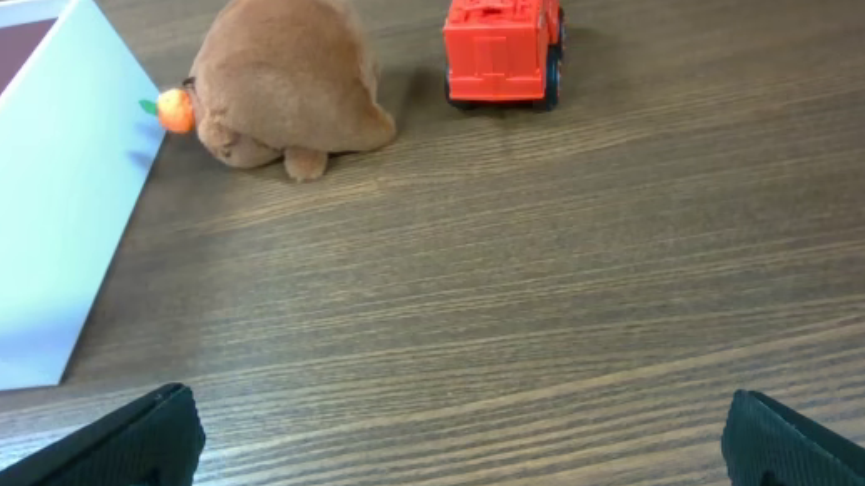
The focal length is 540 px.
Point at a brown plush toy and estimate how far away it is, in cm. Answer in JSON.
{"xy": [274, 99], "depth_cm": 26.9}
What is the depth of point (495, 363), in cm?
22.4
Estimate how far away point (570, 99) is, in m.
0.316
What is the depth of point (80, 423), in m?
0.234
